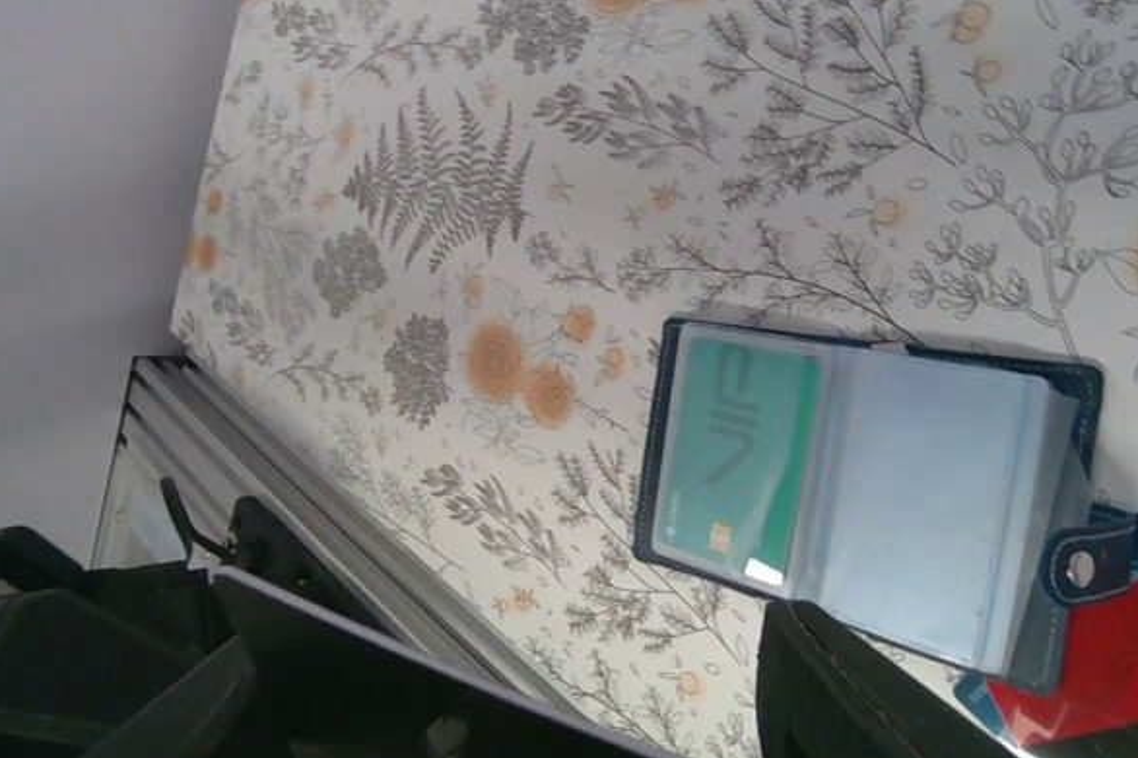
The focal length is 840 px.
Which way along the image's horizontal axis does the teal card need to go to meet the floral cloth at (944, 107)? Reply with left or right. right
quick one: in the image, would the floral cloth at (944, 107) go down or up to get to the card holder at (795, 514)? down
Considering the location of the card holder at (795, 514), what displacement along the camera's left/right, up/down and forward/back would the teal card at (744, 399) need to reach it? 1.5 cm right / 4.1 cm down / 1.4 cm back
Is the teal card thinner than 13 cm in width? yep
